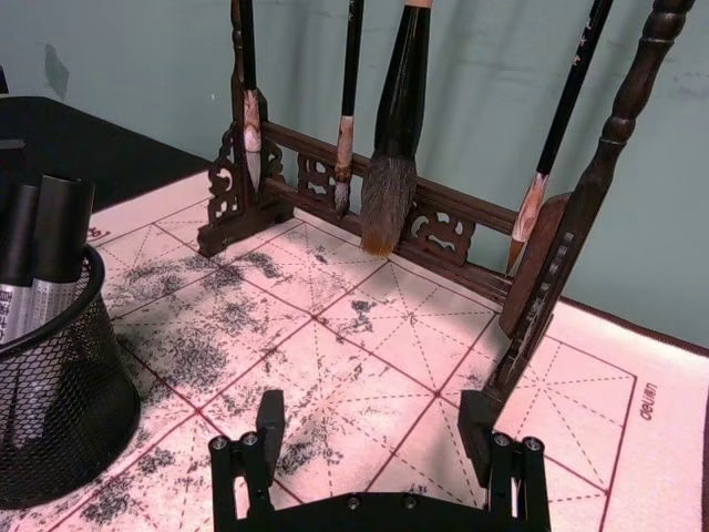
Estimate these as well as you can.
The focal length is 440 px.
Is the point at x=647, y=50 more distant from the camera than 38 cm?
No
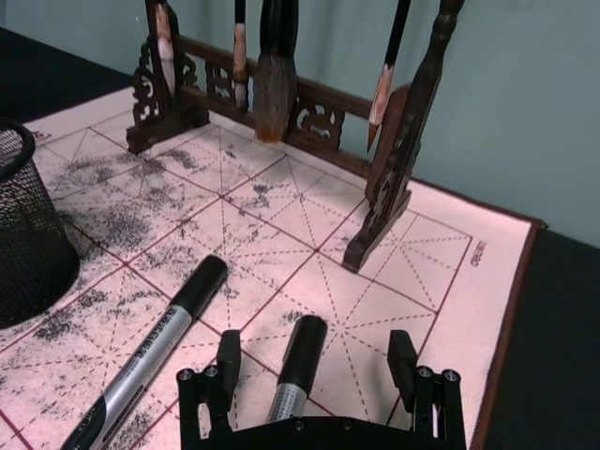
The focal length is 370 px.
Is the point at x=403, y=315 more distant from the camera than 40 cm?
No
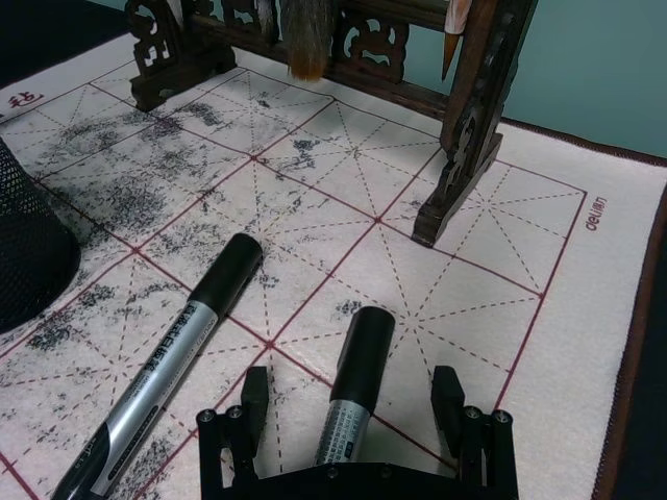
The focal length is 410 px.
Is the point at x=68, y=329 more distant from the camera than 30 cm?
No
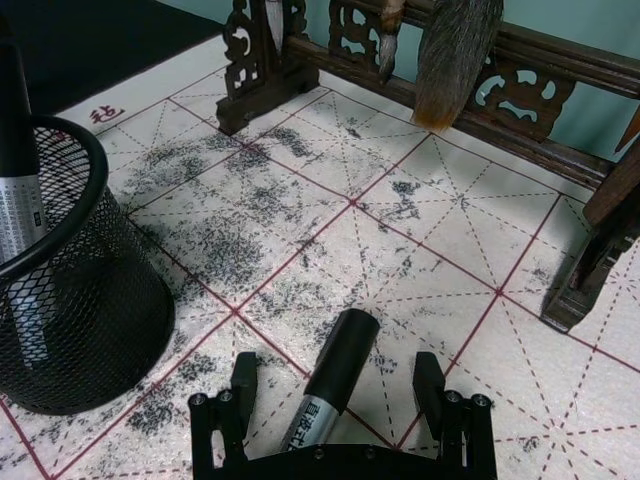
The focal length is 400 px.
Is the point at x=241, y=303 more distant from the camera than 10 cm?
Yes
